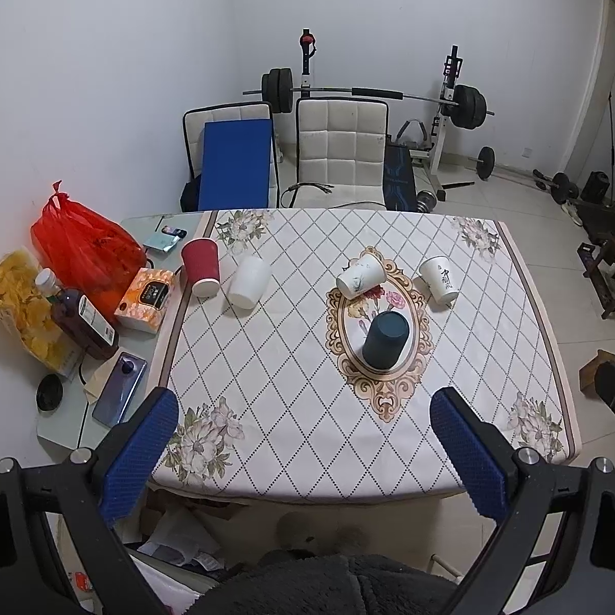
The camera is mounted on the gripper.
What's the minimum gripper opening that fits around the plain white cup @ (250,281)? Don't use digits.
three inches
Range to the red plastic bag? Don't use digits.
twenty-two inches
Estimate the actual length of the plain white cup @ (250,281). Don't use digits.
four inches
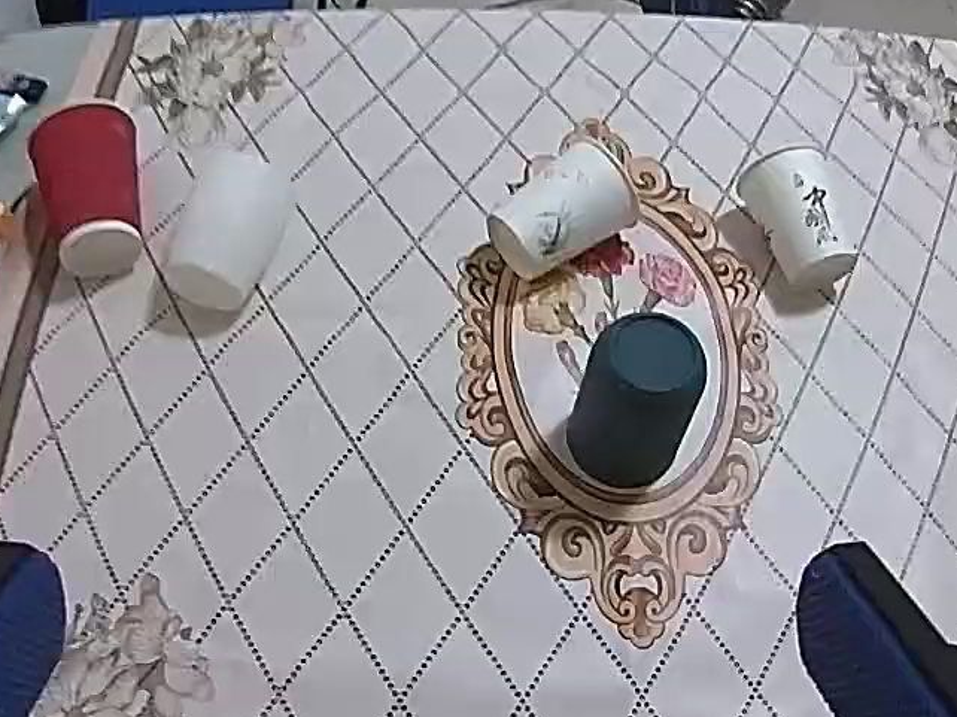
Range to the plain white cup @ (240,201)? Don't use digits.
twenty-four inches
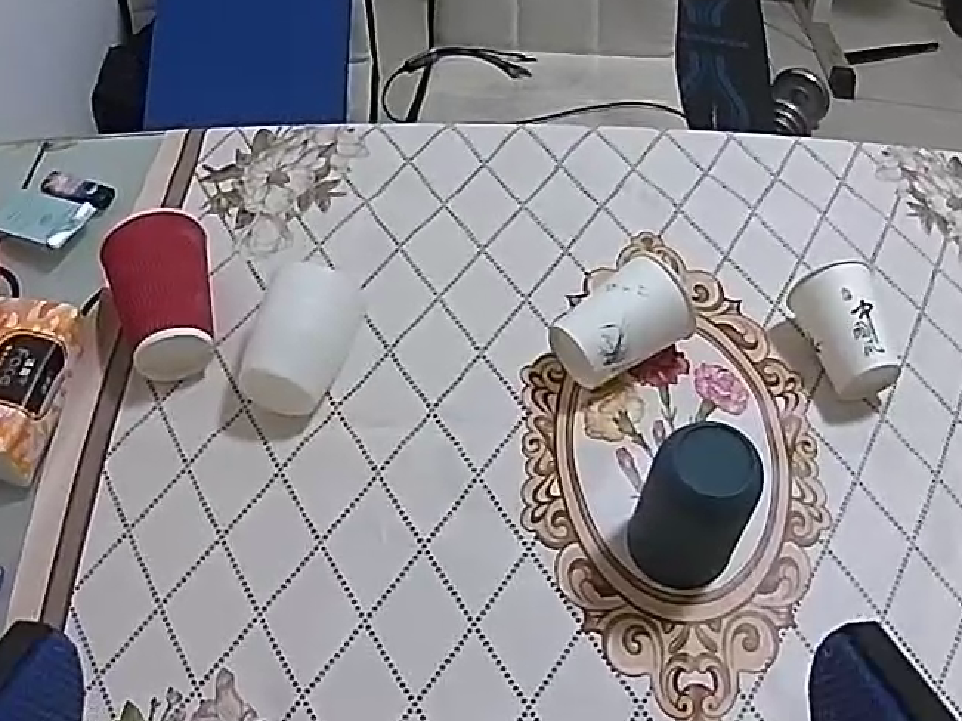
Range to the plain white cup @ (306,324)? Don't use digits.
twenty-four inches
